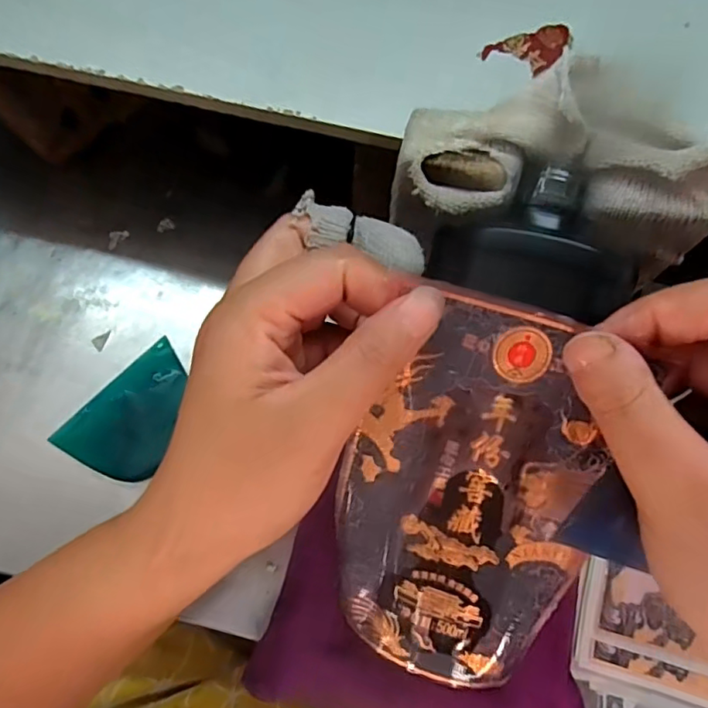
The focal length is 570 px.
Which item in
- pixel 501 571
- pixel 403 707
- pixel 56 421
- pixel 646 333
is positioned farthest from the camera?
pixel 56 421

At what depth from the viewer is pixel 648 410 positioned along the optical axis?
17.2 centimetres

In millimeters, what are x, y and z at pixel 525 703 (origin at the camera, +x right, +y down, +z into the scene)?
(78, 160, 257)

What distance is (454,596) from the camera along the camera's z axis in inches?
8.10

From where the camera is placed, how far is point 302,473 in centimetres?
18.5

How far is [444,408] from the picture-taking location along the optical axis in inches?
8.08

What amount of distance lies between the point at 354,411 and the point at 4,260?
299mm

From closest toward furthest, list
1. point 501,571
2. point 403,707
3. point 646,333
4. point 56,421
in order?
point 646,333 → point 501,571 → point 403,707 → point 56,421

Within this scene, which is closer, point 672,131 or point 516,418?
point 516,418

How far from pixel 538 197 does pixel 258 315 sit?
12.4cm

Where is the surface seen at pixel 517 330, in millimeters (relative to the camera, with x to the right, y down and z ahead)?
(56, -8, 195)

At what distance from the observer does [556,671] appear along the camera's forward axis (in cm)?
26.6

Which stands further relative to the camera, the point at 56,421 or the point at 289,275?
the point at 56,421

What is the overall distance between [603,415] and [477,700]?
160mm

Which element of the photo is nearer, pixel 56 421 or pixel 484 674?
pixel 484 674

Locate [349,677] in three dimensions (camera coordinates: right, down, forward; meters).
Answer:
(-0.002, 0.151, 0.261)

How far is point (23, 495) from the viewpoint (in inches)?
12.44

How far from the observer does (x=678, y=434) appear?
168 millimetres

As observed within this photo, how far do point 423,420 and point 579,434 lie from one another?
0.177ft

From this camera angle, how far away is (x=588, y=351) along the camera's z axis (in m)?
0.181

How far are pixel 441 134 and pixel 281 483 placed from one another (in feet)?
0.481

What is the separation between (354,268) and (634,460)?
0.107 meters

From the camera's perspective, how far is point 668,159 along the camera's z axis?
209 millimetres
